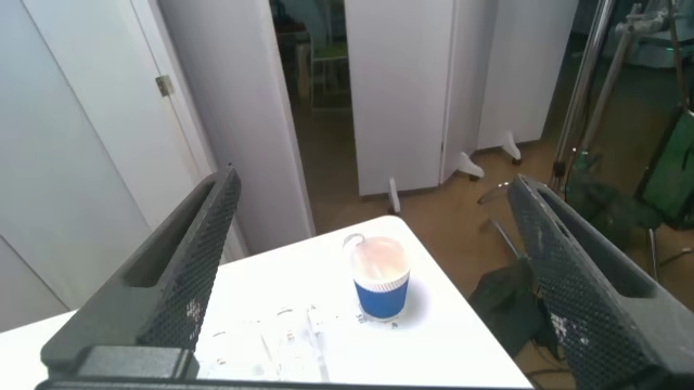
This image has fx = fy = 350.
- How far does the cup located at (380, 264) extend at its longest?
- 10.0 cm
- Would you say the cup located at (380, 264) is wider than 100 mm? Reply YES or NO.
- NO
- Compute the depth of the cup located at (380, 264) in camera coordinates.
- 41.4 cm
